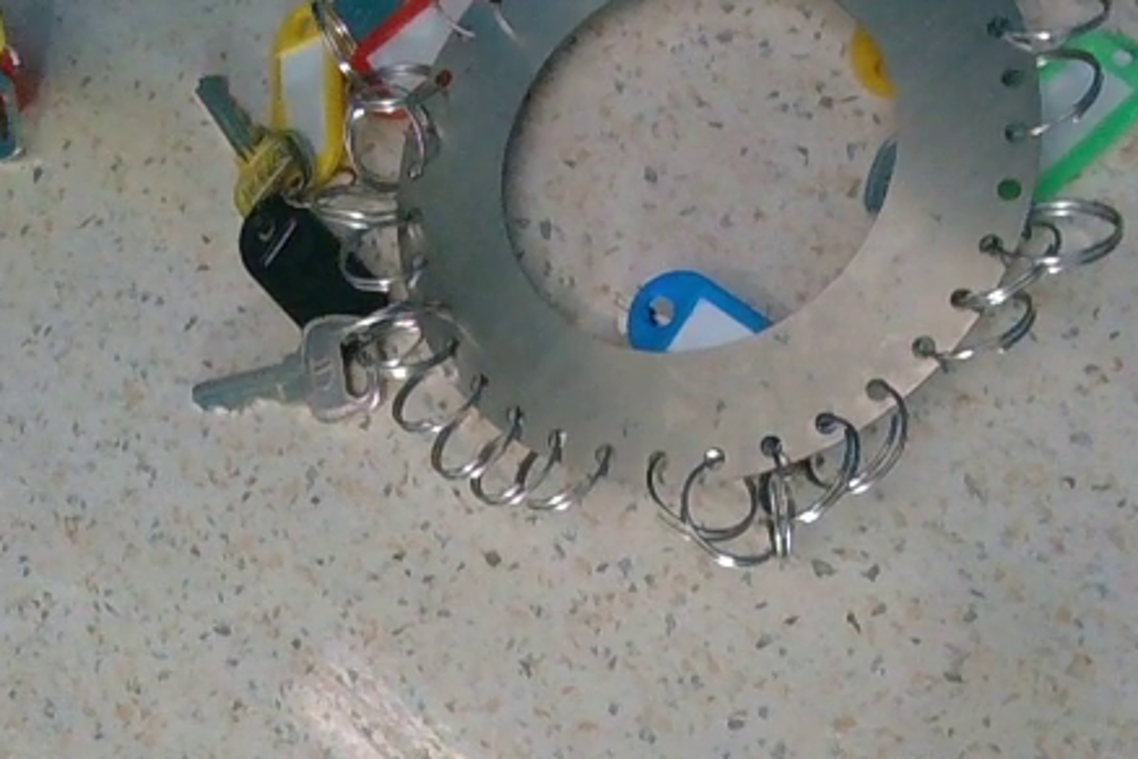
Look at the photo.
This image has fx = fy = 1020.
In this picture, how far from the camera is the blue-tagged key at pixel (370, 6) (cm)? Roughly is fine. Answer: 25 centimetres
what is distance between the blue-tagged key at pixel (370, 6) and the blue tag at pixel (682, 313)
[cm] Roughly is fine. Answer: 12 centimetres
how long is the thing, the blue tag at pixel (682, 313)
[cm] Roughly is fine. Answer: 3 centimetres
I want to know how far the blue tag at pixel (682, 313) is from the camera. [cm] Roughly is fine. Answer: 21 centimetres
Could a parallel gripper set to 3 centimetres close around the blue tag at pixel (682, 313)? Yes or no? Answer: yes
